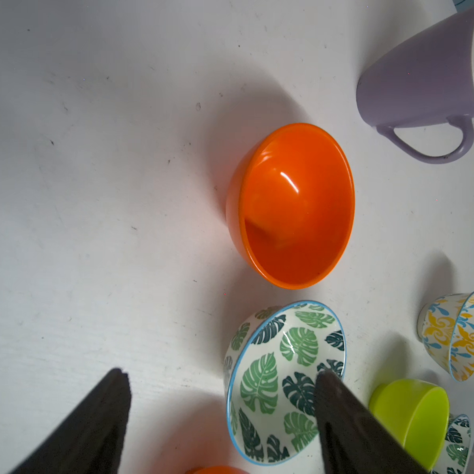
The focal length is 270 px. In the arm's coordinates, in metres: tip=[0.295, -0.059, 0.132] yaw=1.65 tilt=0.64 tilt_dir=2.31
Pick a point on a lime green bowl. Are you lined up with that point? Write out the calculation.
Lime green bowl: pixel (409, 403)
Spot straight below the gripper: (143, 291)
Offset right in the picture ≈ 0.285 m
Offset up in the picture ≈ -0.155 m
Picture right, in the arm's axes = (cos(yaw), sin(yaw)) = (cos(1.65), sin(1.65)) = (-0.079, 0.997)
Picture up, in the arm's axes = (-sin(yaw), cos(yaw)) = (-0.997, -0.079)
Move = offset right × picture right + offset up × picture up = 0.285 × (-0.079, 0.997) + (-0.155) × (-0.997, -0.079) = (0.132, 0.296) m
New position = tip + move = (0.295, -0.059) + (0.132, 0.296) = (0.427, 0.237) m
Length of the move = √(0.132² + 0.296²) = 0.324 m
Lined up (within 0.02 m)? 0.324 ≥ 0.02, so no
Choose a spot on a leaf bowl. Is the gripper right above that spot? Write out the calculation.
Leaf bowl: pixel (288, 343)
Spot straight below the gripper: (143, 291)
Offset right in the picture ≈ 0.129 m
Offset up in the picture ≈ -0.062 m
Picture right, in the arm's axes = (cos(yaw), sin(yaw)) = (cos(1.65), sin(1.65)) = (-0.079, 0.997)
Picture up, in the arm's axes = (-sin(yaw), cos(yaw)) = (-0.997, -0.079)
Move = offset right × picture right + offset up × picture up = 0.129 × (-0.079, 0.997) + (-0.062) × (-0.997, -0.079) = (0.052, 0.134) m
New position = tip + move = (0.295, -0.059) + (0.052, 0.134) = (0.347, 0.075) m
Length of the move = √(0.052² + 0.134²) = 0.144 m
Lined up (within 0.02 m)? 0.144 ≥ 0.02, so no
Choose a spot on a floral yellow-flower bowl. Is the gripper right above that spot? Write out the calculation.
Floral yellow-flower bowl: pixel (454, 320)
Spot straight below the gripper: (143, 291)
Offset right in the picture ≈ 0.378 m
Offset up in the picture ≈ -0.079 m
Picture right, in the arm's axes = (cos(yaw), sin(yaw)) = (cos(1.65), sin(1.65)) = (-0.079, 0.997)
Picture up, in the arm's axes = (-sin(yaw), cos(yaw)) = (-0.997, -0.079)
Move = offset right × picture right + offset up × picture up = 0.378 × (-0.079, 0.997) + (-0.079) × (-0.997, -0.079) = (0.049, 0.383) m
New position = tip + move = (0.295, -0.059) + (0.049, 0.383) = (0.344, 0.324) m
Length of the move = √(0.049² + 0.383²) = 0.386 m
Lined up (within 0.02 m)? 0.386 ≥ 0.02, so no
